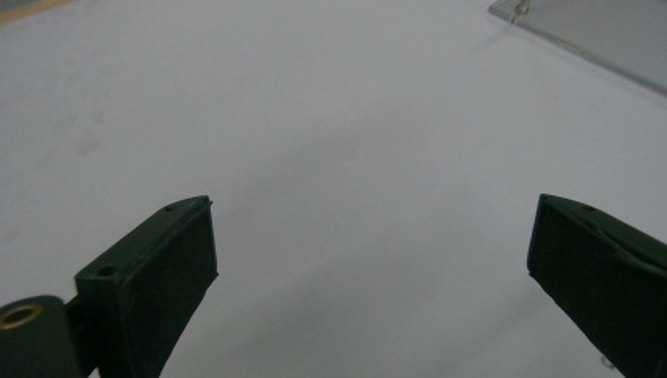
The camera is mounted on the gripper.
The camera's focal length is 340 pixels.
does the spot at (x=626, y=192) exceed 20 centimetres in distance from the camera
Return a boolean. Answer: false
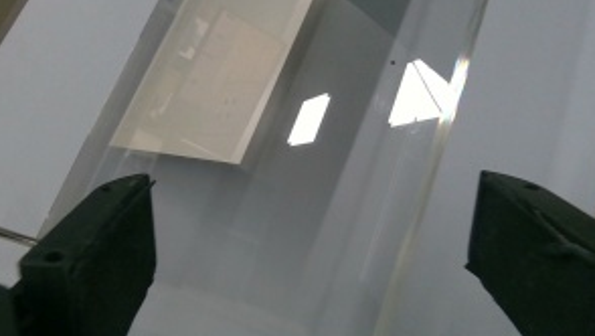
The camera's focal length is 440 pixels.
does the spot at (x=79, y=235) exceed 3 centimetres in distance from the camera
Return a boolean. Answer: true
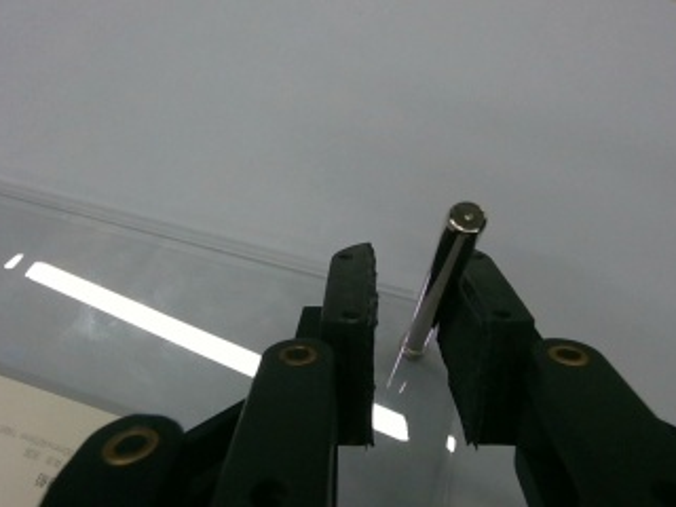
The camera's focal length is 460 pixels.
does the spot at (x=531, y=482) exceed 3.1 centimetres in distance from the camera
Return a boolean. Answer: true
